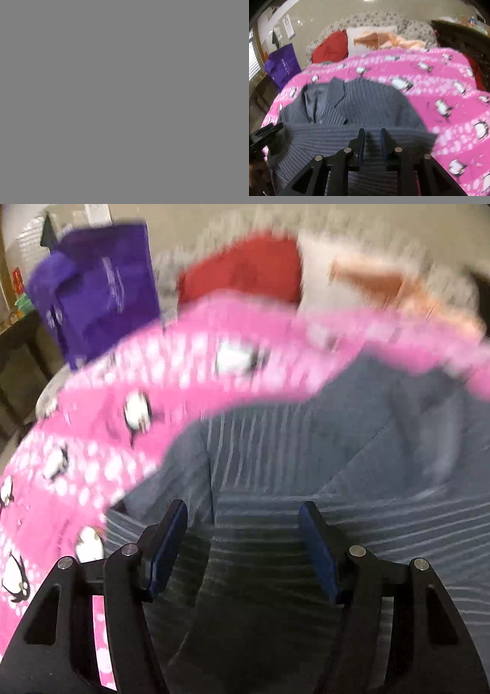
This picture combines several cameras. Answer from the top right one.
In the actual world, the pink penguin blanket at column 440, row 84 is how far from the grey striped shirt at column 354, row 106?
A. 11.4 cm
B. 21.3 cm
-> B. 21.3 cm
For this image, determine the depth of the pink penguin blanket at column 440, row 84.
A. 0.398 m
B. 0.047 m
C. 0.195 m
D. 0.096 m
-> C. 0.195 m
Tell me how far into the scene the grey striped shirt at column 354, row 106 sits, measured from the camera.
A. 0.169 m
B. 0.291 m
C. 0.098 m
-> A. 0.169 m
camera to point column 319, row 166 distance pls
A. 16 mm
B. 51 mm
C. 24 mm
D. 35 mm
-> B. 51 mm
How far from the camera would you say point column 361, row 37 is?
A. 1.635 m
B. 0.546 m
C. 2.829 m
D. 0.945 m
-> B. 0.546 m
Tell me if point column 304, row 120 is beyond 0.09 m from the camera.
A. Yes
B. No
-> A. Yes
